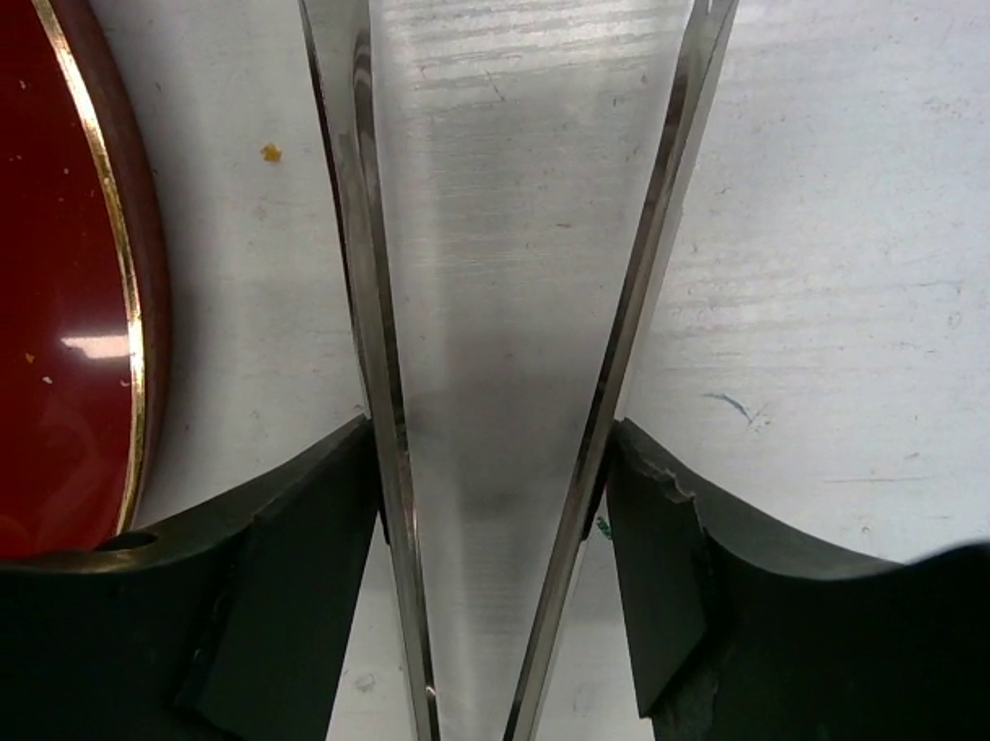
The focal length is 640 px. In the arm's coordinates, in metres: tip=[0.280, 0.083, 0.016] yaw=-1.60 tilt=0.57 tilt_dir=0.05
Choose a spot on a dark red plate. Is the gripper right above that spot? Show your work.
Dark red plate: pixel (85, 333)
Where the gripper would land: (496, 420)
Offset right in the picture ≈ -0.096 m
Offset up in the picture ≈ 0.021 m
Picture right, in the arm's axes = (cos(yaw), sin(yaw)) = (cos(-1.60), sin(-1.60)) = (-0.029, -1.000)
Picture up, in the arm's axes = (-sin(yaw), cos(yaw)) = (1.000, -0.029)
Move = offset right × picture right + offset up × picture up = -0.096 × (-0.029, -1.000) + 0.021 × (1.000, -0.029) = (0.024, 0.095) m
Goal = tip + move = (0.280, 0.083) + (0.024, 0.095) = (0.304, 0.178) m
Distance to move = √(0.024² + 0.095²) = 0.098 m
Lined up (within 0.02 m)? 0.098 ≥ 0.02, so no
